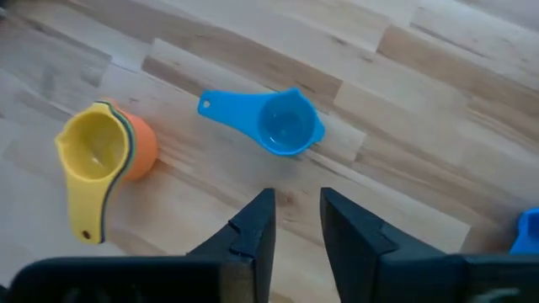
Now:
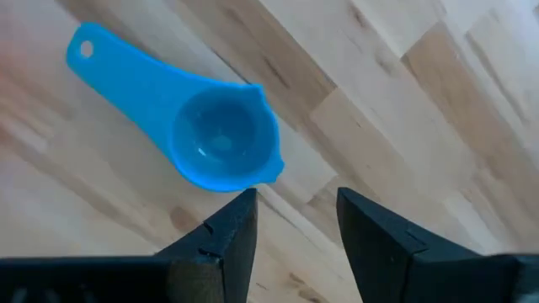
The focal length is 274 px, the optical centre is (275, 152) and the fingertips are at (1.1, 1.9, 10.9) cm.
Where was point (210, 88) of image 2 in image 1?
[271, 98]
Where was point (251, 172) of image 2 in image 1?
[307, 138]
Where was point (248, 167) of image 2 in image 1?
[304, 138]
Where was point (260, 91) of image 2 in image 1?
[298, 91]
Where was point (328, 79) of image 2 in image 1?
[336, 79]
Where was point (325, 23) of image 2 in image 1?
[322, 50]
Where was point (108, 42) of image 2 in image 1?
[216, 96]
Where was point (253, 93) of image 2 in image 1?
[294, 92]
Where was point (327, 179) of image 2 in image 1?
[361, 139]
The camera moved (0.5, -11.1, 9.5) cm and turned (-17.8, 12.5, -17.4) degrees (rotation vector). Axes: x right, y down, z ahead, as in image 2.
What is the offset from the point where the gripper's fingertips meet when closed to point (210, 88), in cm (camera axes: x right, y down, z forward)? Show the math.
Match in image 1: (271, 98)
Lens distortion: small
Without the rotation = (271, 98) rotated by (17.8, -12.5, 17.4) degrees = (240, -9)
Shift in y = -9 − 88 = -97 px
Pixels from centre = -9 − 152 = -161 px
Depth = (focal length × move down − pixels from centre × move ahead) / shift = (274 × (-11.1) − (-161) × 9.5) / (-97) = (-3041.4 − (-1529.5)) / (-97) = -1511.9 / (-97) = 15.6 cm
Right of the camera = (x − centre x) × depth / focal length = (210 − 275) × 15.6 / 274 = -3.7 cm
Down from the camera = (y − centre y) × depth / focal length = (88 − 152) × 15.6 / 274 = -3.6 cm
Offset = (right, down, depth) − fingertips = (-3.7, -3.6, 15.6) − (1.1, 1.9, 10.9) = (-4.8, -5.5, 4.7) cm
If I closed now, would that point be between the fingertips? no
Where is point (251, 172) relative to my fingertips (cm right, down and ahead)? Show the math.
Match in image 1: (307, 138)
Lens distortion: small
Without the rotation = (307, 138) rotated by (17.8, -12.5, 17.4) degrees = (264, 51)
Shift in y = 51 − 172 = -121 px
Pixels from centre = 51 − 152 = -101 px
Depth = (focal length × move down − pixels from centre × move ahead) / shift = (274 × (-11.1) − (-101) × 9.5) / (-121) = (-3041.4 − (-959.5)) / (-121) = -2081.9 / (-121) = 17.2 cm
Right of the camera = (x − centre x) × depth / focal length = (251 − 275) × 17.2 / 274 = -1.5 cm
Down from the camera = (y − centre y) × depth / focal length = (172 − 152) × 17.2 / 274 = 1.3 cm
Offset = (right, down, depth) − fingertips = (-1.5, 1.3, 17.2) − (1.1, 1.9, 10.9) = (-2.6, -0.6, 6.3) cm
If I closed now, would that point be between the fingertips? no
